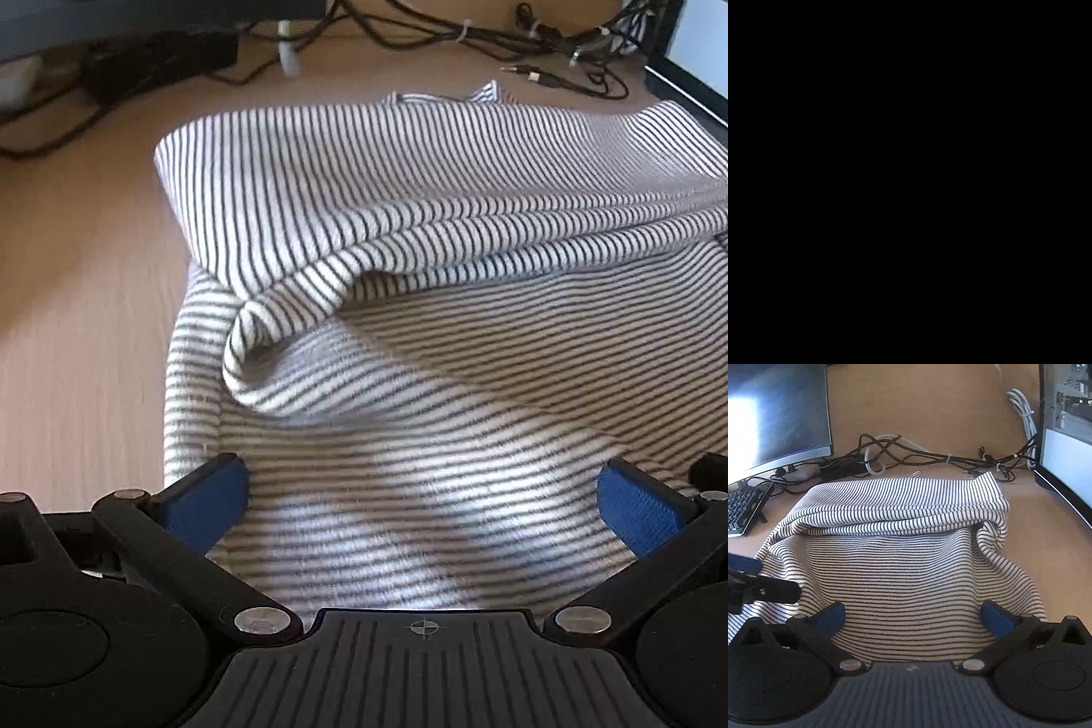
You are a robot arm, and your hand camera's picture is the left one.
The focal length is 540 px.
(1) Distance of the wooden desk seen at x=20, y=361 from the lens? Give it in m. Just the number.
Solution: 0.173
(2) Not the pixel distance, the real one: how far is the wooden desk seen at x=20, y=361 from pixel x=94, y=616? Give it in m. Just the number.
Solution: 0.148
(3) Nearer to camera: pixel x=63, y=129, or pixel x=489, y=296?
Solution: pixel x=489, y=296
(4) Please estimate how far pixel x=6, y=336 lies from pixel x=26, y=399. Give it in m. Just the number.
Solution: 0.035
(5) Tell me the distance from the camera to pixel x=26, y=399. Give it in m. Just the number.
Solution: 0.163
(6) pixel x=94, y=616 vs pixel x=6, y=336, which is further away
Solution: pixel x=6, y=336
(7) Find the depth of pixel x=10, y=341. Give it in m. Just the number.
Solution: 0.177
